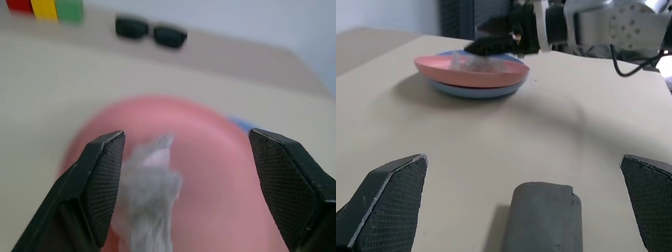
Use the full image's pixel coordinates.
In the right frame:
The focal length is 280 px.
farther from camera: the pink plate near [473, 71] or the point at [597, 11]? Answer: Probably the pink plate near [473, 71].
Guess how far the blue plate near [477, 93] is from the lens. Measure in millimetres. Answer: The camera is 438 mm from the blue plate near [477, 93].
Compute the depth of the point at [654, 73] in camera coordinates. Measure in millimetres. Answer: The point at [654, 73] sits about 618 mm away.
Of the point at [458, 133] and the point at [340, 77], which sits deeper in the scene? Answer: The point at [340, 77] lies farther out.
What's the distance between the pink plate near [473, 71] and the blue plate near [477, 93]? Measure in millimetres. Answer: Looks like 38 mm.
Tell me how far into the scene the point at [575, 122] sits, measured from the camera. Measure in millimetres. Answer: About 413 mm from the camera.
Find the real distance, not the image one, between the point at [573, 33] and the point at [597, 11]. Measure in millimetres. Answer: Approximately 39 mm.
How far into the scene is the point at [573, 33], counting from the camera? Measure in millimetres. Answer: Roughly 370 mm from the viewpoint.
